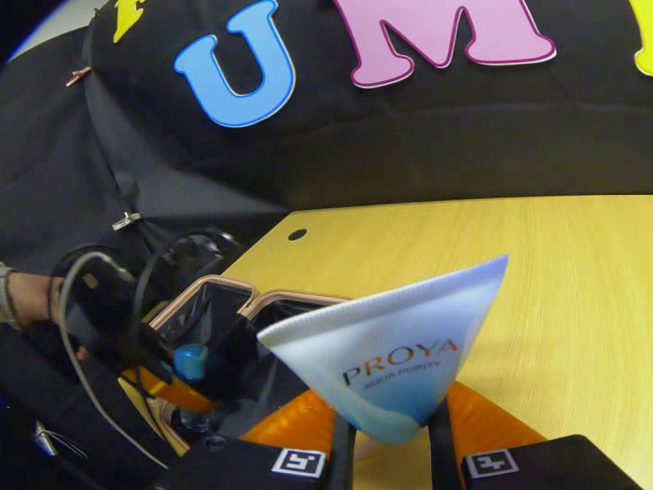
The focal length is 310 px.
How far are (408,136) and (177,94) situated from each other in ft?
2.028

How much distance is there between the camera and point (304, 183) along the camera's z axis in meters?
0.731

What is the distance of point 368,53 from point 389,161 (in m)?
0.261

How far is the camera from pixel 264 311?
466mm

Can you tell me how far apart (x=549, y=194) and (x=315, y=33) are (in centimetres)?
59.2

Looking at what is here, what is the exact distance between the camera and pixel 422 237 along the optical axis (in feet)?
1.758

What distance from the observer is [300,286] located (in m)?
0.569

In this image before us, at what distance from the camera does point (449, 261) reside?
1.467 feet

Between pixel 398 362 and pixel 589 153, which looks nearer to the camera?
pixel 398 362

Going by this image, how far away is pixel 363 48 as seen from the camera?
0.417 m

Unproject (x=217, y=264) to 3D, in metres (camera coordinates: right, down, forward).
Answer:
(-0.341, 0.067, 0.884)

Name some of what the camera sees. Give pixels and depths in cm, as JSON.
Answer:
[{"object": "white-blue tube", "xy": [390, 355], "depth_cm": 7.5}]

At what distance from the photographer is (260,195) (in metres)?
0.825

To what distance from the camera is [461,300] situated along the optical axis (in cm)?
7.0

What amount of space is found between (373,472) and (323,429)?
0.217 meters

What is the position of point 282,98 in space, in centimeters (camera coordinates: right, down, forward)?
(-10.9, -34.7, 55.9)

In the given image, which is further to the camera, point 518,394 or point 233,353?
point 233,353

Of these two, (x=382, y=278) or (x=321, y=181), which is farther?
(x=321, y=181)
